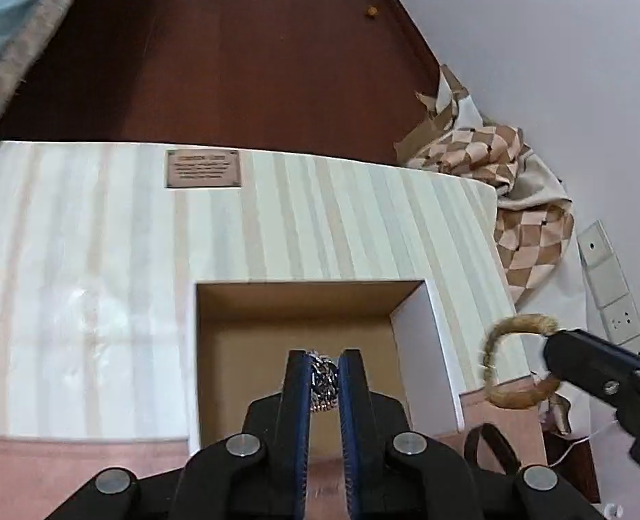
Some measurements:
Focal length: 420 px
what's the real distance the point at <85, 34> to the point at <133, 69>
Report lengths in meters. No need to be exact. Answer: Around 0.30 m.
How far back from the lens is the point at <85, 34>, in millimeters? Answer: Around 1110 mm.
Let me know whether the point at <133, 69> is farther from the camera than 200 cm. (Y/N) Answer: N.
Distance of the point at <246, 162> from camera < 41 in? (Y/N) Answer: Y.
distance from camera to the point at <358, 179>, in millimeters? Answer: Around 450 mm.
